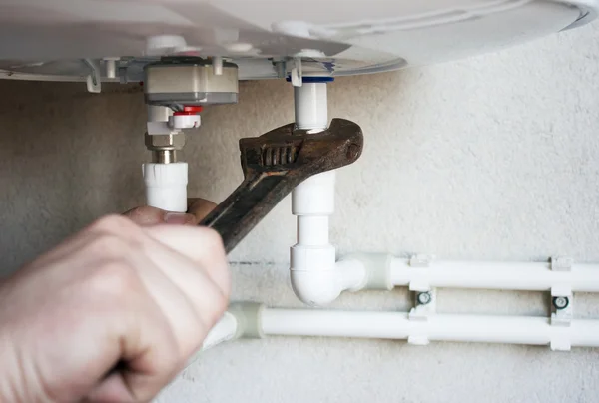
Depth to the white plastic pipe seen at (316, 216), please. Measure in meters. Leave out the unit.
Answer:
0.899
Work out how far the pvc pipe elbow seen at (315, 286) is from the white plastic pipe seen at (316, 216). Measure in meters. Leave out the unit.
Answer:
0.055
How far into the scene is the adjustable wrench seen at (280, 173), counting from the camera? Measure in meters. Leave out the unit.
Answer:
0.814
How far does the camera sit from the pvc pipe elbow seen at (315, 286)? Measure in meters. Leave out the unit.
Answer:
0.900
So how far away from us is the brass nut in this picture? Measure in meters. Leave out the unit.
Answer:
0.896
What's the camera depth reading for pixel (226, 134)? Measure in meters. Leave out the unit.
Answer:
1.051
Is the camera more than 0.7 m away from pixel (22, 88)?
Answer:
yes
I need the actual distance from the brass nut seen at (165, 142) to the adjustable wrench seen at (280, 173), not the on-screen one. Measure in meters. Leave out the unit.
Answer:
0.125
